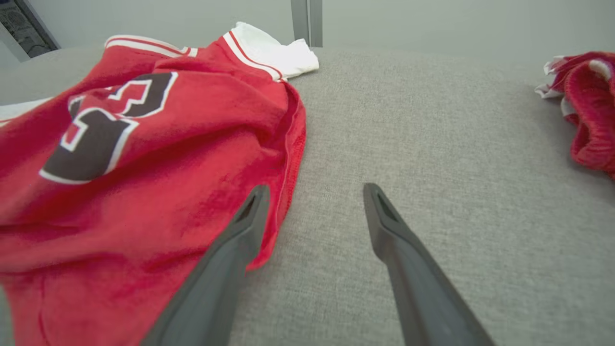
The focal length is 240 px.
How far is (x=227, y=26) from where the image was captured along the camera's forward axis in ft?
2.12

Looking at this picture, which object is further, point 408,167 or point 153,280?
point 408,167

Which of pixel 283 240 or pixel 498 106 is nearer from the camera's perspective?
pixel 283 240

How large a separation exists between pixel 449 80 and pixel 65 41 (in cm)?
127.2

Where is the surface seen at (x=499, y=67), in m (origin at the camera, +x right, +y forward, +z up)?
(0.230, 0.273, 0.125)

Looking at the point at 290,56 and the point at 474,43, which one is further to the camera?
the point at 474,43

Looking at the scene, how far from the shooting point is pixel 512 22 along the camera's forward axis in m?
0.47

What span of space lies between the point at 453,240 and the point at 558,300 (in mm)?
54

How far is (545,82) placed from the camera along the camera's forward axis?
0.806ft

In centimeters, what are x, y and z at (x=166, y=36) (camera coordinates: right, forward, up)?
(-43.1, 71.6, 41.8)

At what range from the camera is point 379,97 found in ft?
0.74

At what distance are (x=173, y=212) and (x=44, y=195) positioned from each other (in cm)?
6.1

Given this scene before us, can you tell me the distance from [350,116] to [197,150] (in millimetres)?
131

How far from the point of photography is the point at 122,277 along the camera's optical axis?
0.11m

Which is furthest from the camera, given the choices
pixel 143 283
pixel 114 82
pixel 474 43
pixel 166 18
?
pixel 166 18

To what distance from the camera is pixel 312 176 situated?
165 mm

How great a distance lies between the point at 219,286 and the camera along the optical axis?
6.3 centimetres

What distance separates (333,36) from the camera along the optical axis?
595 mm

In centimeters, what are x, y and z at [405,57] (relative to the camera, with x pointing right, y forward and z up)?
(12.7, 30.0, 14.6)

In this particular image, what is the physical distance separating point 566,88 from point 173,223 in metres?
0.29

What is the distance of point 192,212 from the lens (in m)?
0.12

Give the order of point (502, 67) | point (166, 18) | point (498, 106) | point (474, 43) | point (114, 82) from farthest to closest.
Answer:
point (166, 18) > point (474, 43) > point (502, 67) > point (498, 106) > point (114, 82)

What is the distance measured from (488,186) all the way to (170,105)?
7.89 inches
